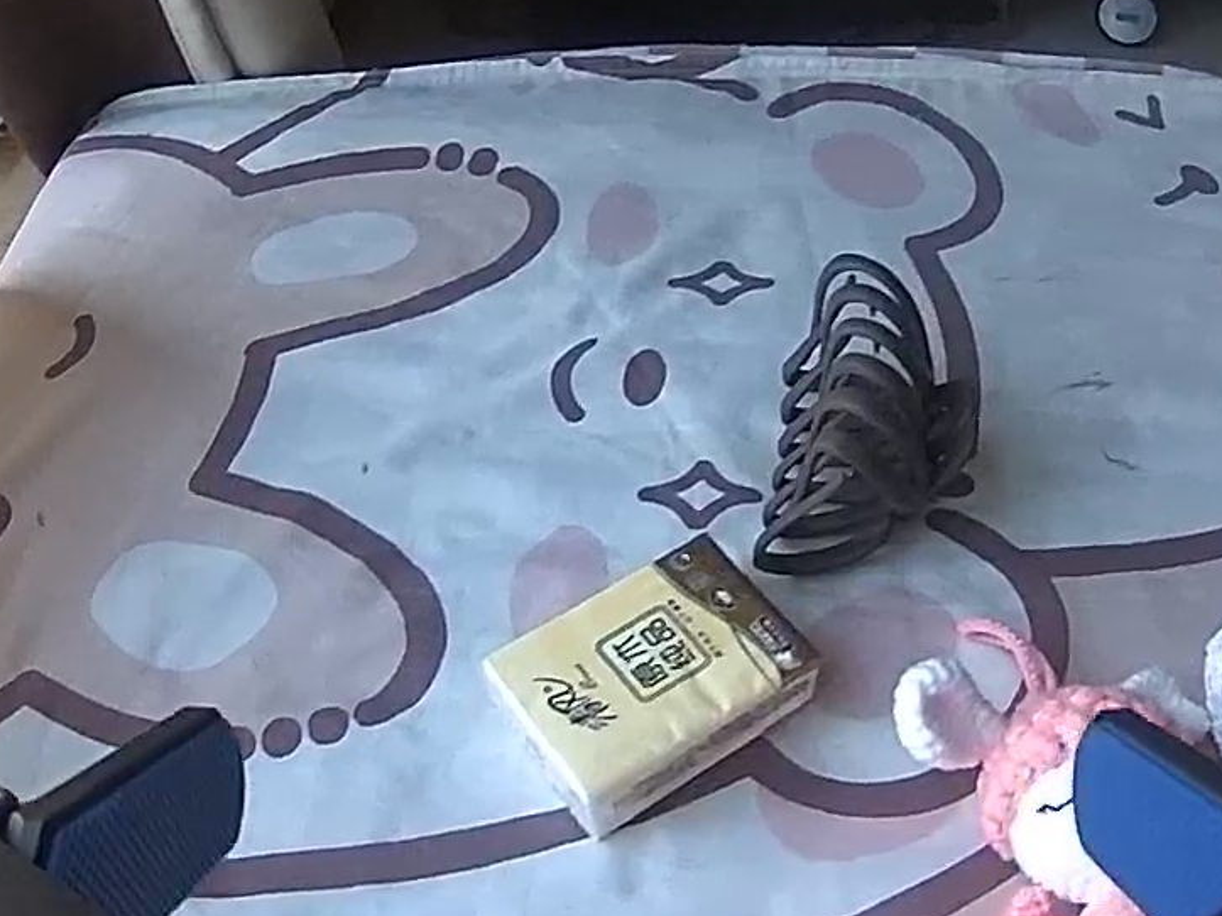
What distance is the bear-print cloth from the camera at?

The camera is 17.2 inches from the bear-print cloth.

How far from the tissue pack at [651, 688] is the bear-print cloth at [359, 377]?

About 7.0 inches.

How wide is the tissue pack where the fingers would close on it?

2.9 inches, roughly.

How far does the tissue pack lie from the point of view of this shot?

Close to 12.6 inches.

